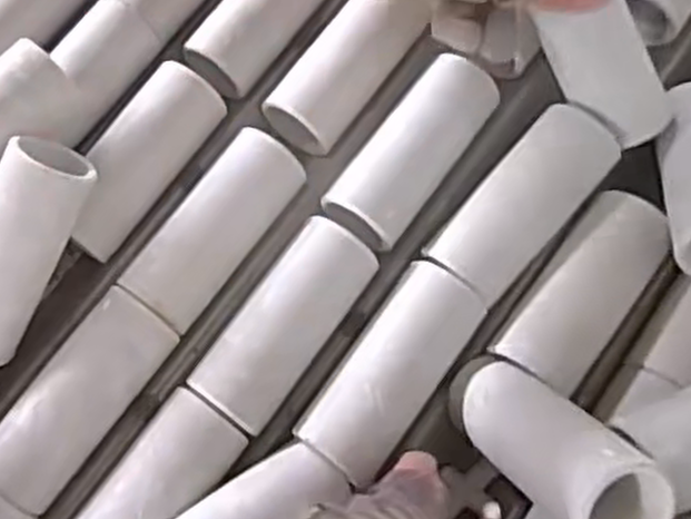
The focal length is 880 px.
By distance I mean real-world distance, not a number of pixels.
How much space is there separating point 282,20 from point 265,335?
15.9 centimetres

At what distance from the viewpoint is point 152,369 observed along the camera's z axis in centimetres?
40.5

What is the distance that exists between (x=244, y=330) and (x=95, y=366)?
6.9cm

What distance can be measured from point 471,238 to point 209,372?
13.7 centimetres

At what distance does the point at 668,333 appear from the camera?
42.2 centimetres

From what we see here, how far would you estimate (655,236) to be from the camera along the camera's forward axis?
1.408ft

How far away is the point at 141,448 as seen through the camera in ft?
1.271

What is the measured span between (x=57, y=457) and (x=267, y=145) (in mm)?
171

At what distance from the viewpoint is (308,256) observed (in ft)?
1.356

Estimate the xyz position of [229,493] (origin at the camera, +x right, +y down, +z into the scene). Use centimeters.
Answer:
(-5.0, 9.8, 38.1)

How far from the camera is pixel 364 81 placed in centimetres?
44.1

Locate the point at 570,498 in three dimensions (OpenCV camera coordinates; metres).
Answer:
(0.079, 0.085, 0.341)

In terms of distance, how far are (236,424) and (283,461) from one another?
0.084 feet

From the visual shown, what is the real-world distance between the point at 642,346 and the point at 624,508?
9.0 cm

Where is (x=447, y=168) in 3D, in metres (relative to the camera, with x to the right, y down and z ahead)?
(0.048, -0.045, 0.439)

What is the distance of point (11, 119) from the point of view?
0.368 metres

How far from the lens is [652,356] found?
42.0 centimetres

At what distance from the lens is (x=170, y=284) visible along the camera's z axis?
40.5cm
